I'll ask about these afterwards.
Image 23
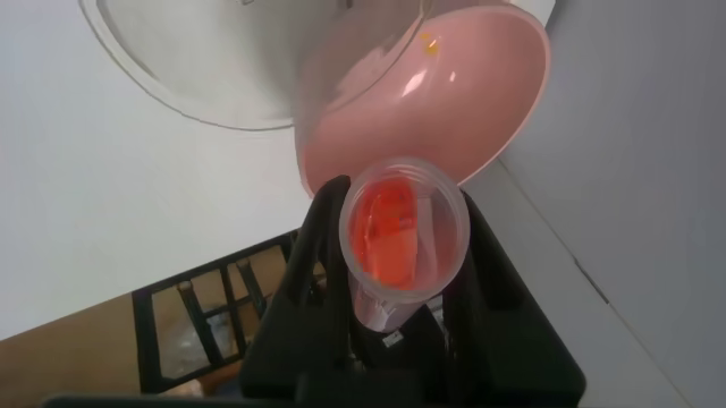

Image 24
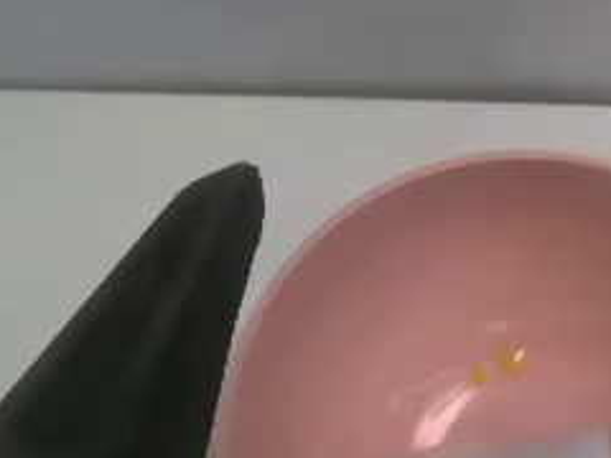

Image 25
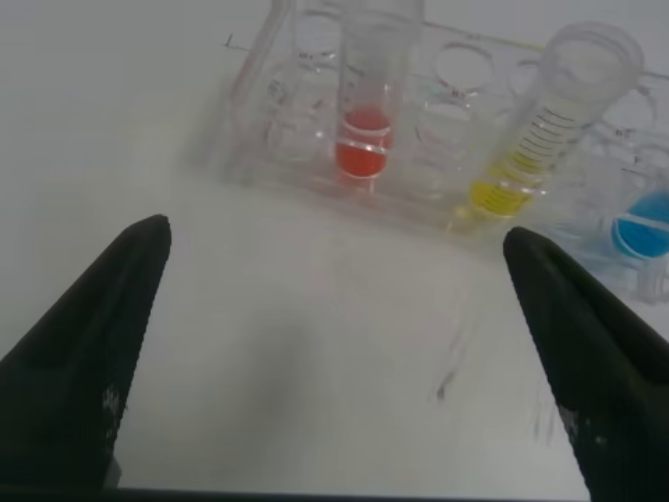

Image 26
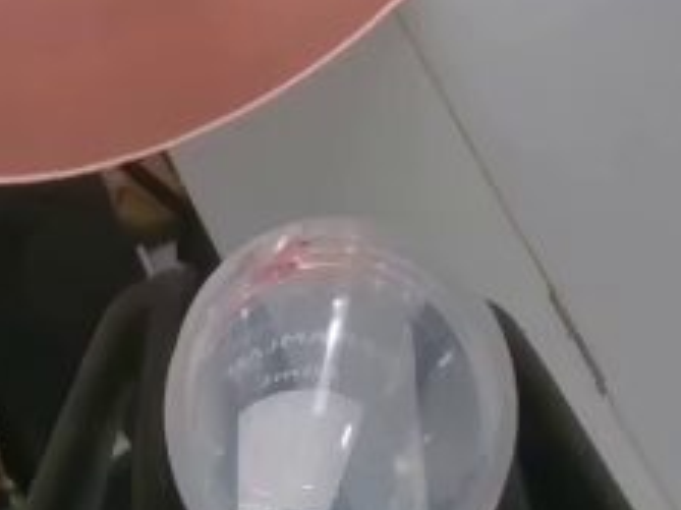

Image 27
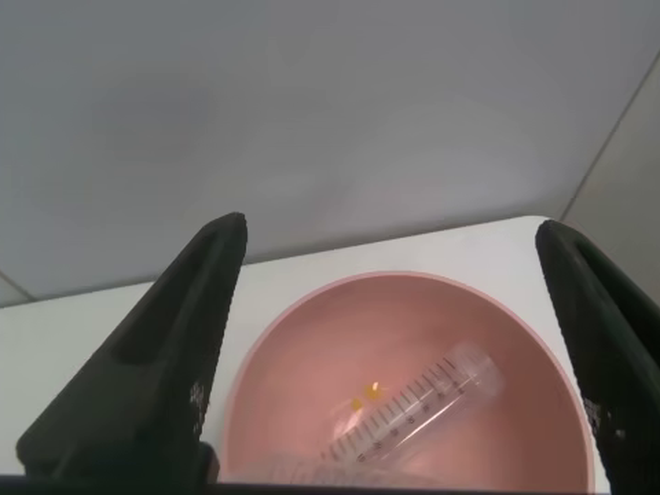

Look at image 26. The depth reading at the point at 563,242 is 39.3 cm.
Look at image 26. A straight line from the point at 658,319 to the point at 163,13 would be 20.3 cm long.
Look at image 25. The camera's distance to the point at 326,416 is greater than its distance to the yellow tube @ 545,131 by 4.3 cm.
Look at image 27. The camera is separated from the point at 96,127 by 21.3 cm.
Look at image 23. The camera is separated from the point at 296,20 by 19.8 cm.
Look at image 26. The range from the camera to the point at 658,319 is 36.1 cm.
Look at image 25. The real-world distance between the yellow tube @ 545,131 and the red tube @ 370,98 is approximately 8.1 cm.
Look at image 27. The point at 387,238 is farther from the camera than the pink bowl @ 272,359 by 12.1 cm.
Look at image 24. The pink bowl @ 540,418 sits 24.5 cm from the camera.
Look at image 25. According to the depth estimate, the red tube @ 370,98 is 22.2 cm from the camera.
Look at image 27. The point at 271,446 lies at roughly 20.5 cm from the camera.
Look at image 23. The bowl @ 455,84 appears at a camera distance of 25.1 cm.
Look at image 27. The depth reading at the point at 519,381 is 20.7 cm.
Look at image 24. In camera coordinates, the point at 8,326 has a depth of 30.1 cm.
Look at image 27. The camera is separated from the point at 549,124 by 26.9 cm.
